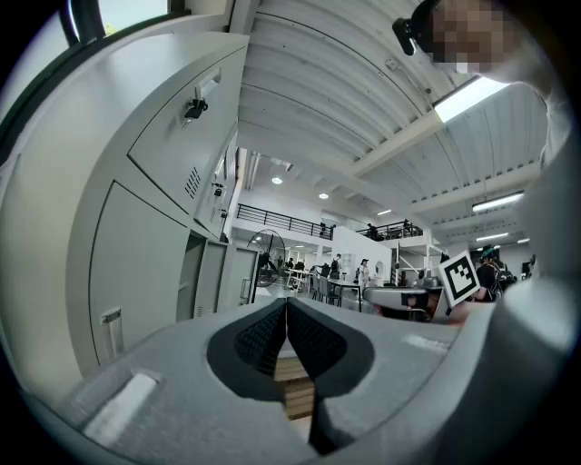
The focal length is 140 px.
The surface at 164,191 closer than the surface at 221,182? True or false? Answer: True
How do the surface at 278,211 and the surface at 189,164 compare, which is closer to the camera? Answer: The surface at 189,164
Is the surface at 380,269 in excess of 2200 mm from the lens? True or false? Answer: True
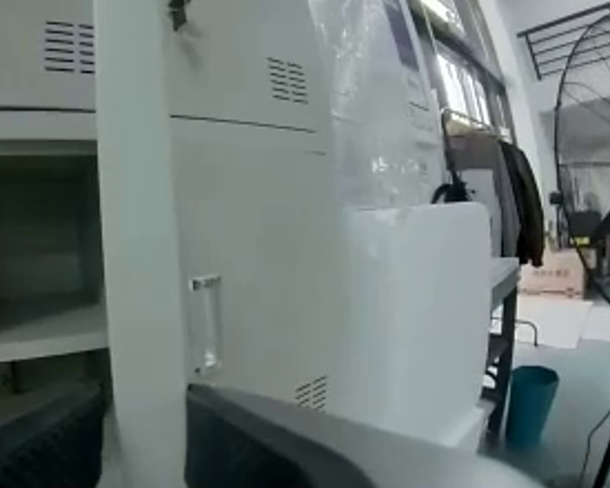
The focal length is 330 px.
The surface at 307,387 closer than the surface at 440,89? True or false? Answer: True
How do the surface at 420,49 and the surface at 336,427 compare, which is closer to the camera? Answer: The surface at 336,427
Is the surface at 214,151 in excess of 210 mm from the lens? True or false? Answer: True
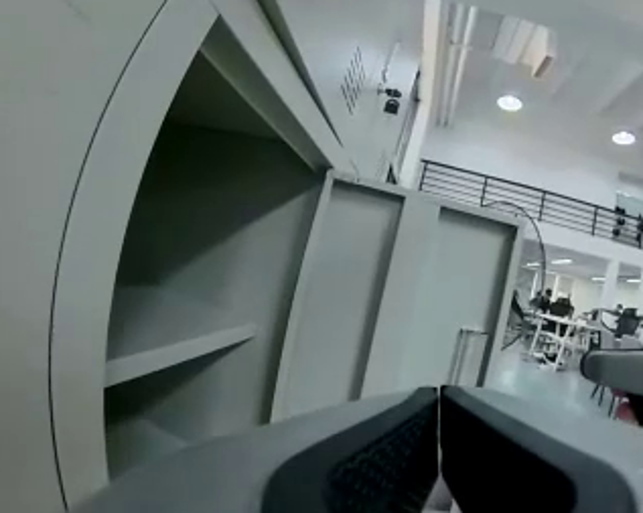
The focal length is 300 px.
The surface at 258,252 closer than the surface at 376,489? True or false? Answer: False
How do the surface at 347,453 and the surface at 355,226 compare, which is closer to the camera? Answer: The surface at 347,453
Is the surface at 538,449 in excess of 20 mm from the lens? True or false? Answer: True
